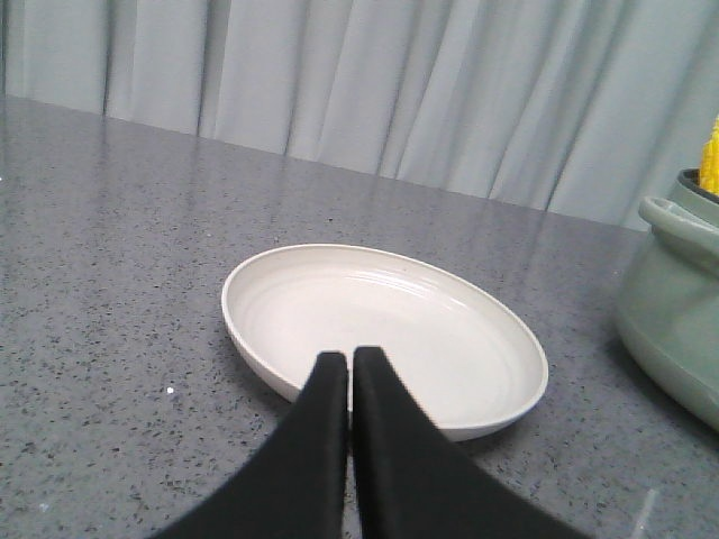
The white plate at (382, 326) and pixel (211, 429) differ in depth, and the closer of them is pixel (211, 429).
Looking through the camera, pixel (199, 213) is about 19.9 inches away.
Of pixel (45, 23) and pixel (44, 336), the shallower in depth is pixel (44, 336).
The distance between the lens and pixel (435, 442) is 3.1 inches.
